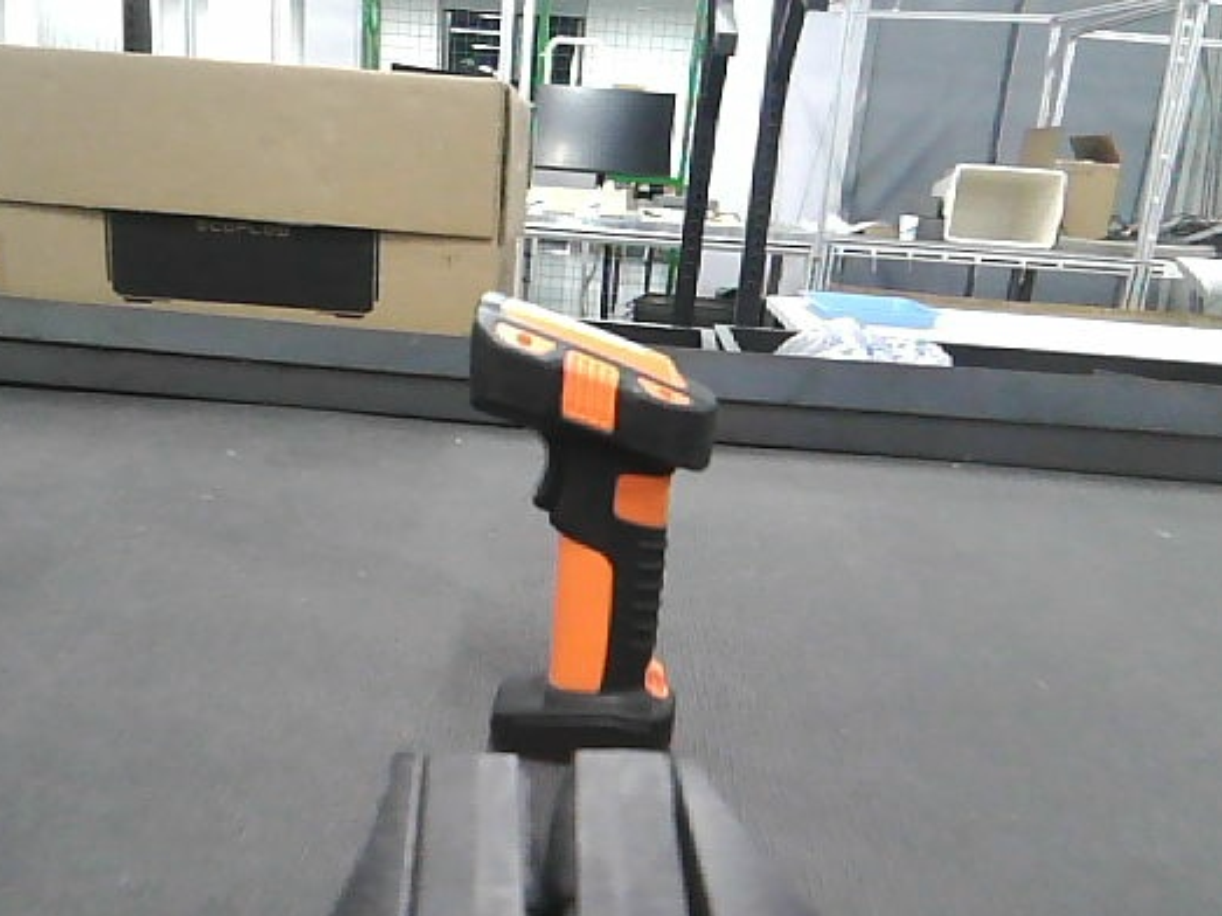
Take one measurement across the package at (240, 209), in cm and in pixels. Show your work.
Real size ≈ 21.0 cm
Endpoints: (233, 311), (250, 64)
Size in the image = sqrt((250 - 233)^2 + (311 - 64)^2) = 248 px
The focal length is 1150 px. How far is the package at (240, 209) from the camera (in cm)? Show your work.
Distance from the camera = focal length * real size / size in the image = 1150 * 21.0 / 248 = 97.4 cm
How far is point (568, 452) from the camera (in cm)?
44.2
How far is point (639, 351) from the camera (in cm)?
43.8
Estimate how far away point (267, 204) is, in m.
1.018
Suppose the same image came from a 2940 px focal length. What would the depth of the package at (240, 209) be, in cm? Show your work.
Distance from the camera = focal length * real size / size in the image = 2940 * 21.0 / 248 = 249.0 cm
